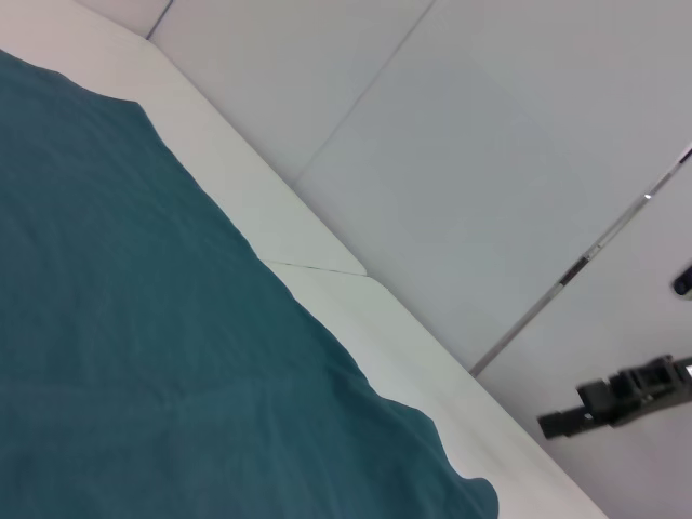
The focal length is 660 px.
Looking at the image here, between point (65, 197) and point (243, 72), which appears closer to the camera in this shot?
point (65, 197)

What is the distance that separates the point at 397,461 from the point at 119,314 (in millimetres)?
217

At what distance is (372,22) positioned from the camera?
0.905 meters

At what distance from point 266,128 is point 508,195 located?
0.384 metres

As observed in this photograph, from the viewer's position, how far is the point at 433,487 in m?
0.456

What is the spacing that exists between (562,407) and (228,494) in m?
0.551

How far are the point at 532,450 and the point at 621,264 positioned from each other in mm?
236

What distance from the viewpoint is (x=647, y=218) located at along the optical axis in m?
0.751

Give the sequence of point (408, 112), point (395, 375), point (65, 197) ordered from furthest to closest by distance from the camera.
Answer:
point (408, 112)
point (395, 375)
point (65, 197)

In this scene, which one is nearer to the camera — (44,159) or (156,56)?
(44,159)

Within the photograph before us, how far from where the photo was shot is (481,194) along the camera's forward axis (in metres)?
0.835

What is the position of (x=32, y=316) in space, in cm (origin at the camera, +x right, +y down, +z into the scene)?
(-16.2, 2.7, 35.2)

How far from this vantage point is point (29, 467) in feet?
0.903

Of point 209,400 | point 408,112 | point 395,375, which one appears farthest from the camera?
point 408,112

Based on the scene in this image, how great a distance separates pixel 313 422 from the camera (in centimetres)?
46.2

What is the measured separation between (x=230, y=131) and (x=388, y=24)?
0.902 ft

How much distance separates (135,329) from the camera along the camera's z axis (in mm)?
407

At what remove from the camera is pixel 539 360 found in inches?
31.58

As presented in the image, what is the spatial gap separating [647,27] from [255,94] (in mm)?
537

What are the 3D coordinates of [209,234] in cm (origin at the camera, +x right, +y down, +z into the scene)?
(-11.9, -2.8, 60.5)

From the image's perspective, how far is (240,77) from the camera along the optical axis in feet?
3.330

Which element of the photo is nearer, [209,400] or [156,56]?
[209,400]

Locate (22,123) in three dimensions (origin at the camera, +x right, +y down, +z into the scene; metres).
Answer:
(-0.250, -0.111, 0.526)
